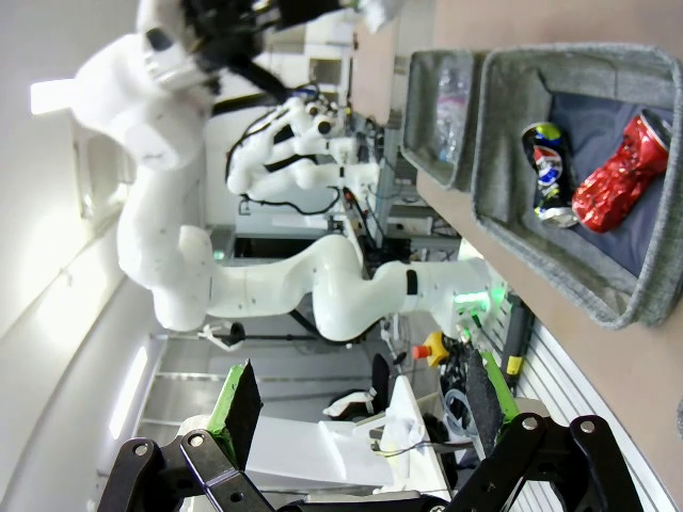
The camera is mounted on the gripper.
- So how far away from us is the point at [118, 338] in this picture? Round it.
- 271 cm
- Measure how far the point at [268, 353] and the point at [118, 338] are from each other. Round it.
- 170 cm
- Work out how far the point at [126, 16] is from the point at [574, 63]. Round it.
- 341 cm
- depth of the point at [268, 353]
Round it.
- 405 cm
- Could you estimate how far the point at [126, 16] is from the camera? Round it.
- 240 cm
